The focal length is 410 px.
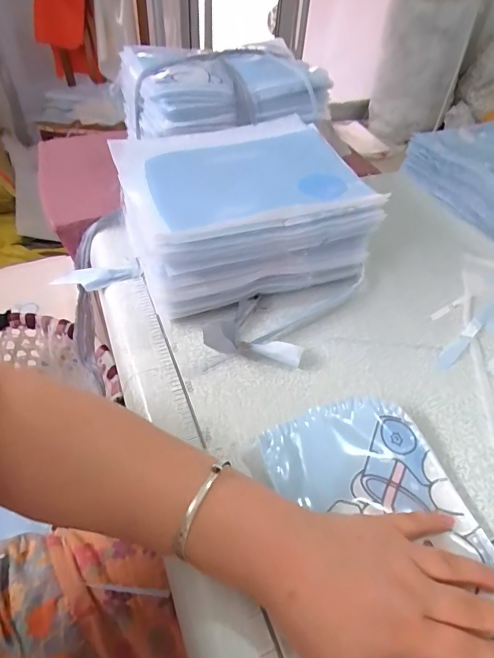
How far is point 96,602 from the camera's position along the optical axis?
356 mm

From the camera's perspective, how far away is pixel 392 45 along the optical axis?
222.0 cm

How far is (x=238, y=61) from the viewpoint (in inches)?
19.87

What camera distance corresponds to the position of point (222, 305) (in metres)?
0.426

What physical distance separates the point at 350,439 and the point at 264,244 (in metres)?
0.191

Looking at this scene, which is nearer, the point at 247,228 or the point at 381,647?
the point at 381,647

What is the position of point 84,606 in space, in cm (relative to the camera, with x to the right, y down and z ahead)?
(-14.1, 24.0, 35.3)

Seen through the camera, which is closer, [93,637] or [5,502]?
[5,502]

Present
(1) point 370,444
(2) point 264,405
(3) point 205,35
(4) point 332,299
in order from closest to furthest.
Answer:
1. (1) point 370,444
2. (2) point 264,405
3. (4) point 332,299
4. (3) point 205,35

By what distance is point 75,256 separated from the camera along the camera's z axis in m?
0.549

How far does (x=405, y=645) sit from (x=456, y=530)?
97 millimetres

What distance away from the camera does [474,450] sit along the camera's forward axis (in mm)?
343

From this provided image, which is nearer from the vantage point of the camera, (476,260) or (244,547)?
(244,547)

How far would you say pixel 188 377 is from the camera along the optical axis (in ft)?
1.244

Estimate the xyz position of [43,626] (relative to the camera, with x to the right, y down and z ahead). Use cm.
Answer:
(-17.0, 24.9, 34.1)

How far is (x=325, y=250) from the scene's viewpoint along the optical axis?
418 mm

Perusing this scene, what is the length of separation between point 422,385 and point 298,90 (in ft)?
1.253

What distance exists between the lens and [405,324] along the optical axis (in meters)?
0.444

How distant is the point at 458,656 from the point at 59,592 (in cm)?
31.5

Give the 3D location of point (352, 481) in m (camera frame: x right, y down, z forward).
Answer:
(0.080, 0.116, 0.310)

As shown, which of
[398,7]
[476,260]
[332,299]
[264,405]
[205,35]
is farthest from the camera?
[398,7]

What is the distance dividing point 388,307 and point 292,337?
0.404 feet

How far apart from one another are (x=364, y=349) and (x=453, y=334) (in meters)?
0.100
